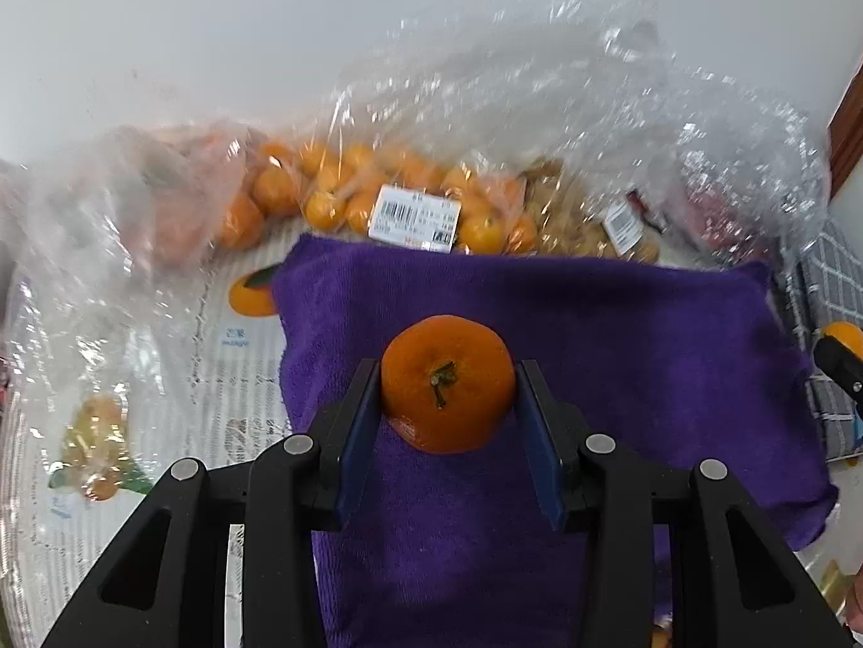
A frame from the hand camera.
Planning a pinch grasp on the round tangerine at (448,388): how wide is it in centimeters? Number only.
Answer:
3.8
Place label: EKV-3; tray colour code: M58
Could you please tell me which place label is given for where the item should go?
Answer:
EKV-3
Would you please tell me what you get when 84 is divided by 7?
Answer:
84 divided by 7 is 12.
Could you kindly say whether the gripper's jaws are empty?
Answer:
No, they hold a fruit.
Which one is closer up, the round tangerine at (448,388) or the item at (216,407)?
Answer:
round tangerine
How far does the camera sit from the purple towel at (613,337) in centimeters? Number only.
Answer:
24.2
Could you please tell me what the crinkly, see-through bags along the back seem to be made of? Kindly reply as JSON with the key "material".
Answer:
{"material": "clear plastic"}
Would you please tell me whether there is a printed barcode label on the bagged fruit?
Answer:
Yes, there is.
